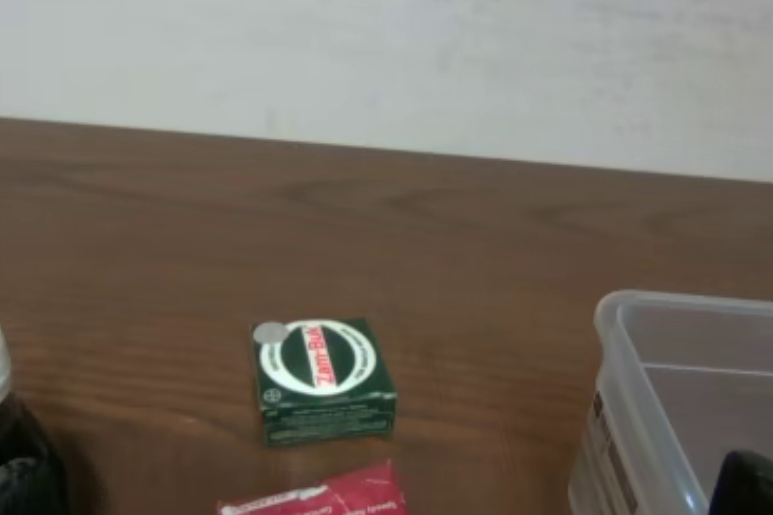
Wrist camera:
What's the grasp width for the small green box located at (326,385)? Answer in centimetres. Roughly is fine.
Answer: It's about 6 cm across.
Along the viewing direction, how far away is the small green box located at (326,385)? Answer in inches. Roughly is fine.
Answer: Estimated at 13 in.
